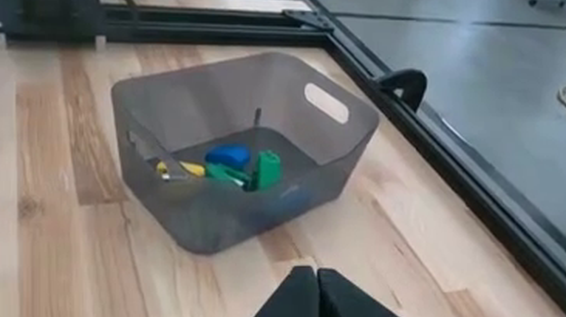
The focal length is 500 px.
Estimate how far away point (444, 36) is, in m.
3.566
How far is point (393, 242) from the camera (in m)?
0.435
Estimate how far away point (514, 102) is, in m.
2.929
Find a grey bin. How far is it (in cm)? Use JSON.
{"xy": [234, 101], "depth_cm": 49.0}
